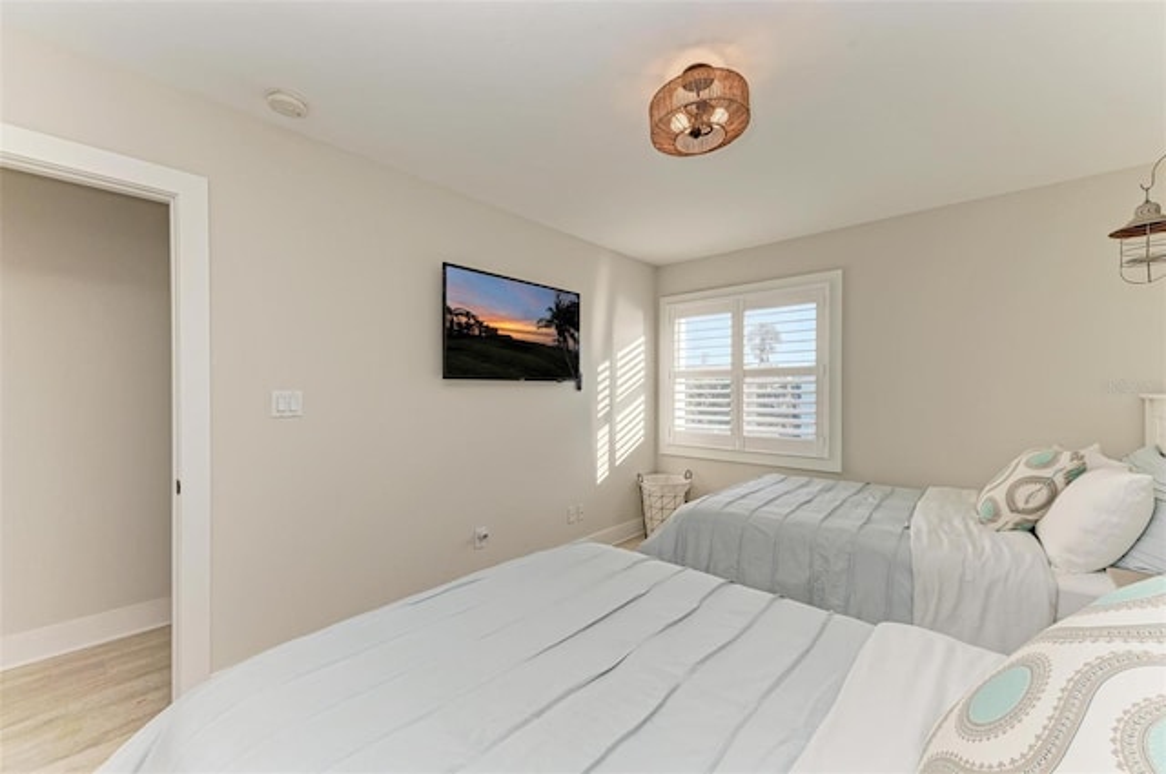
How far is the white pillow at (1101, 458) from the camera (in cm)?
200.2
